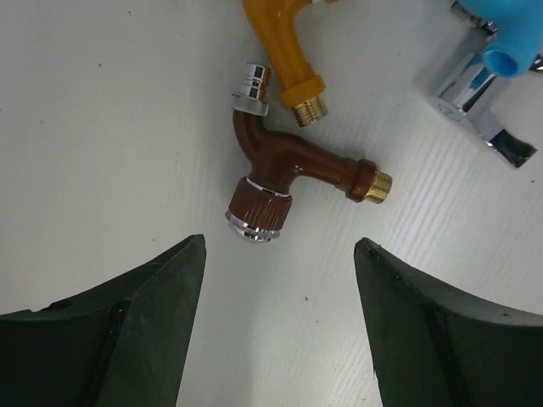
The dark red-brown faucet at (282, 157) appears at a camera distance of 198 millimeters.
I need to move sideways to line up with the orange faucet at (270, 16), and the move is 5 millimeters to the left.
The lateral offset of the light blue faucet at (510, 55) from the gripper fingertips is 102 millimeters to the right.
Measured left/right from the fingertips, the dark red-brown faucet at (282, 157) sits 2 millimeters to the right.
